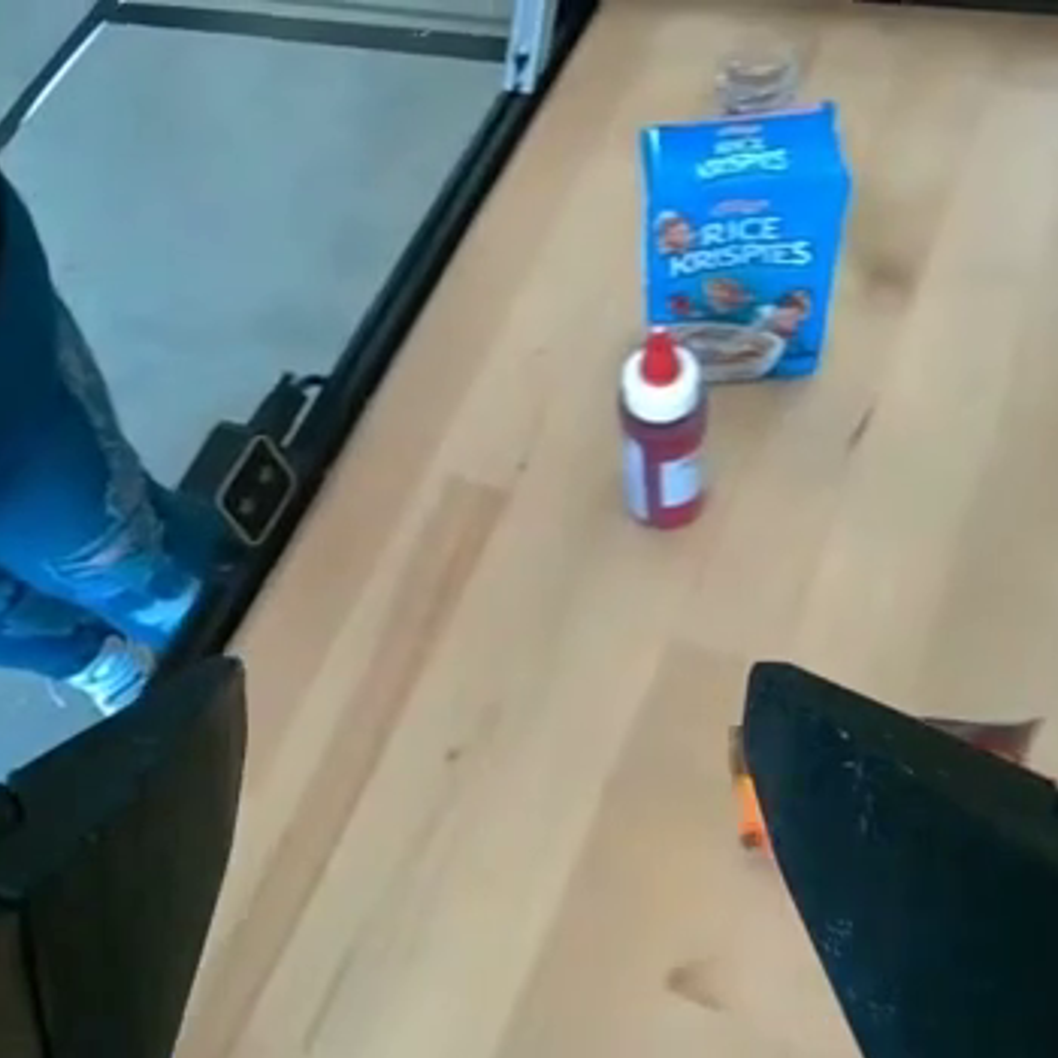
1. The blue cereal box located at [742, 170]: how wide?
About 7.4 cm
2. Camera distance of the blue cereal box located at [742, 170]?
About 36.6 cm
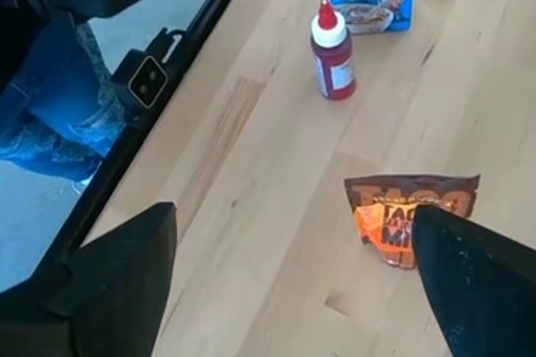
3. The small dark bottle located at [332, 40]: how wide?
About 3.3 cm
4. Camera distance of the small dark bottle located at [332, 40]?
About 37.5 cm
